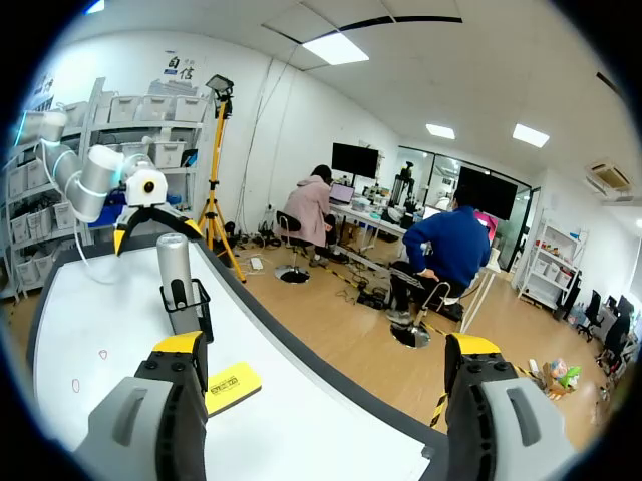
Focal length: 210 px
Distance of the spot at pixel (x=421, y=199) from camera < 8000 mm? Yep.
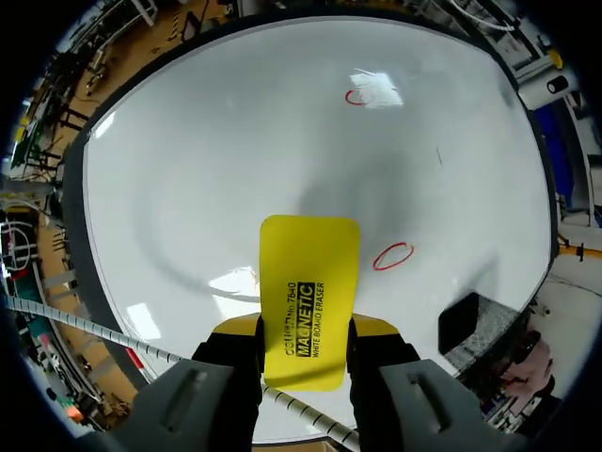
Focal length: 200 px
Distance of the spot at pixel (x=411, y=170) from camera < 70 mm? Nope.
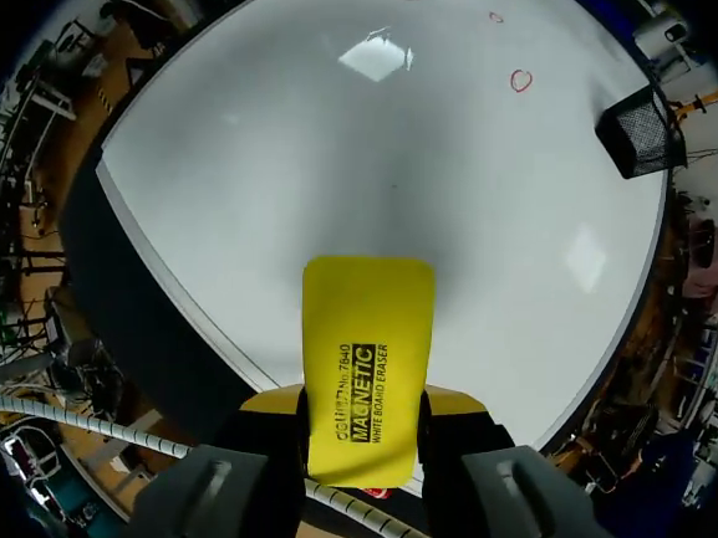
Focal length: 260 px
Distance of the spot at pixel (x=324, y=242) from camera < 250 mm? Yep.
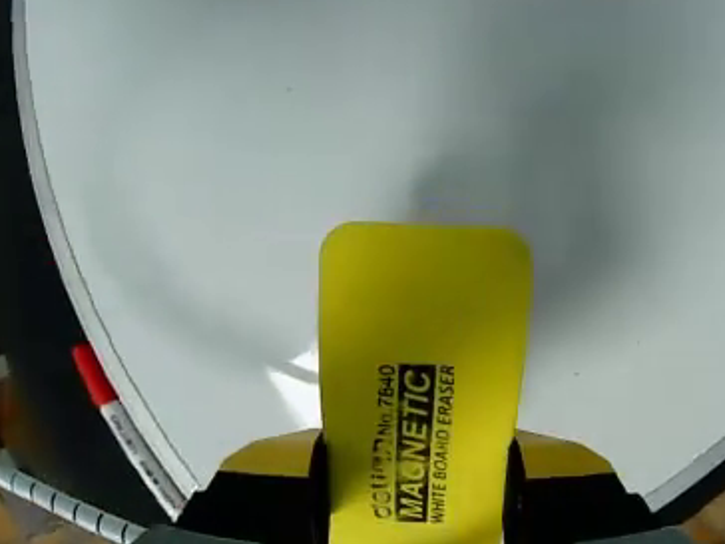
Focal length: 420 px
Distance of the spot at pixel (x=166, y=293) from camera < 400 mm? Yep.
